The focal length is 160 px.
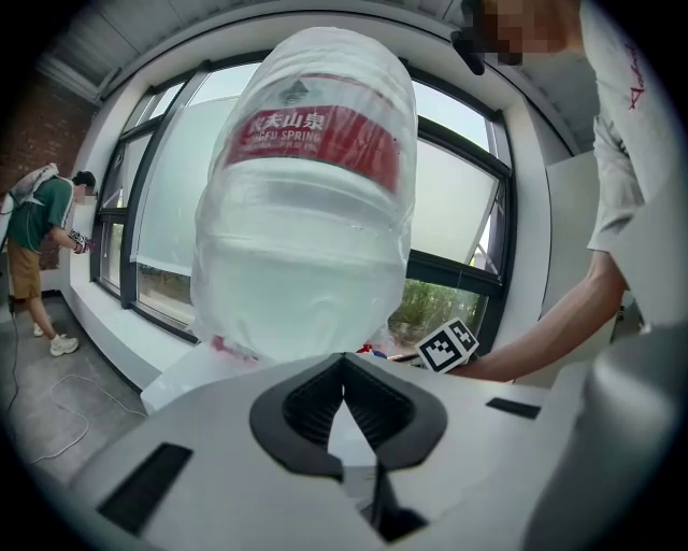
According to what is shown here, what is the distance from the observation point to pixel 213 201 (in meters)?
0.104

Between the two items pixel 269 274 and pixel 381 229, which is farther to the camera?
pixel 381 229

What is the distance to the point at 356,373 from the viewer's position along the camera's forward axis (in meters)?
0.085

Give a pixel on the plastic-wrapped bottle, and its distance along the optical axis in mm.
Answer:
(312, 215), 106 mm

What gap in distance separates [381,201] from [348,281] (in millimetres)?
70

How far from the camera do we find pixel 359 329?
0.505 feet

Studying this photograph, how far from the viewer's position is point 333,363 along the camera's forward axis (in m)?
0.090

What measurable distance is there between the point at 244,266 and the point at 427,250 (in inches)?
43.50

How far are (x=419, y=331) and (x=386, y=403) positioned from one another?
4.697ft

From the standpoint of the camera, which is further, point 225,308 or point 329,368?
point 225,308

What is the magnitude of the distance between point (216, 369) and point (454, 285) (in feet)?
3.190

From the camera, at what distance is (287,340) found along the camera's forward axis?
0.130 m

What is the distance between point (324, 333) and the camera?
5.28 inches

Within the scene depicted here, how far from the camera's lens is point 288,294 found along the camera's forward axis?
0.376 feet

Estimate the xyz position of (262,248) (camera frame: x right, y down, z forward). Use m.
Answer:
(-0.056, -0.019, 0.104)

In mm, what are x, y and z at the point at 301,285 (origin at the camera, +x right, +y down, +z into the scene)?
(-31, 8, 115)

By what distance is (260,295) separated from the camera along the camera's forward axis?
112mm

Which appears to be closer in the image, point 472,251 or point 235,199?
point 235,199
